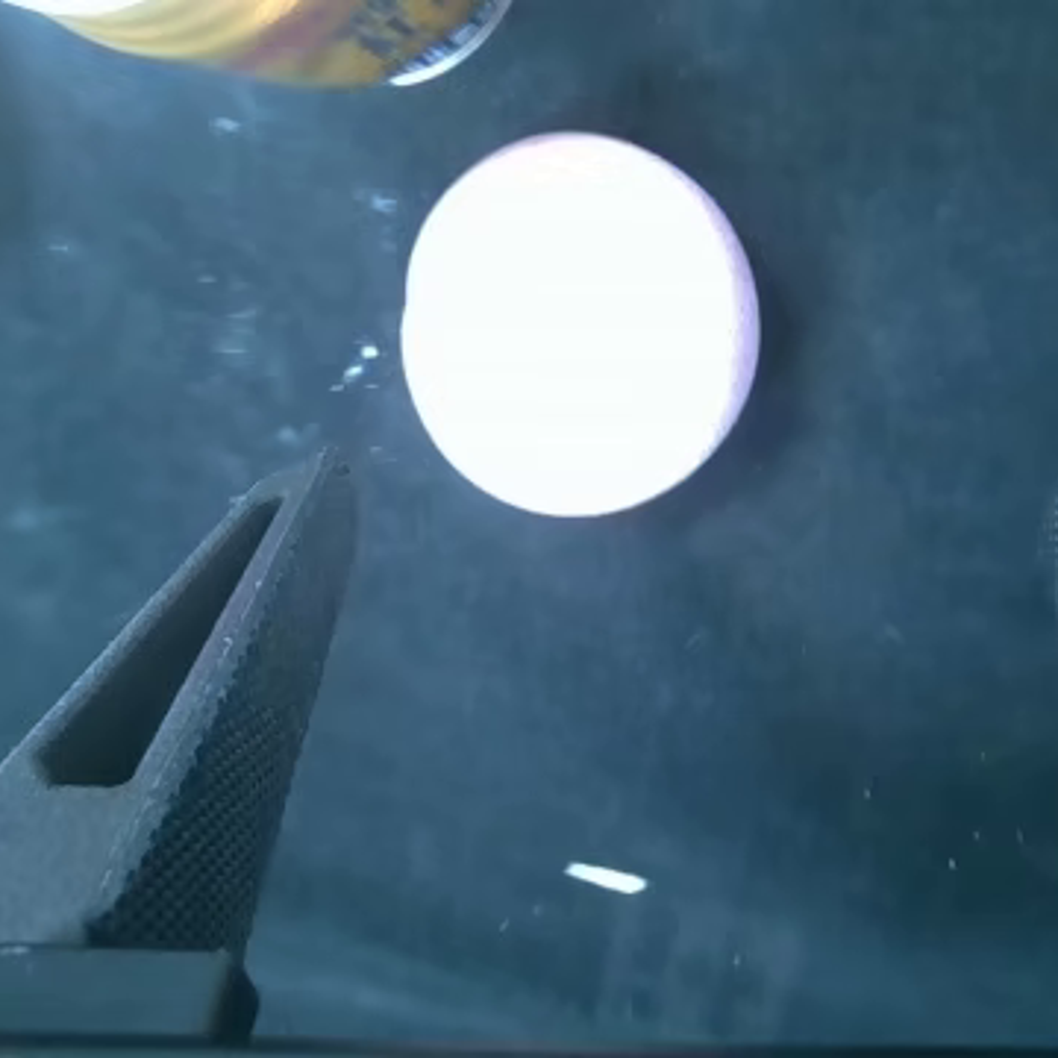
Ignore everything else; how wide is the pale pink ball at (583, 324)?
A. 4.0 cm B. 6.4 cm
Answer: B
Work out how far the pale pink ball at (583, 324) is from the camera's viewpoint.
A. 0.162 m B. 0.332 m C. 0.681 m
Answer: A
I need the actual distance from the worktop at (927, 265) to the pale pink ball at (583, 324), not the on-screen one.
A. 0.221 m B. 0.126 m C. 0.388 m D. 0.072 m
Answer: D
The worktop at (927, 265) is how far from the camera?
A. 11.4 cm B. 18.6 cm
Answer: B
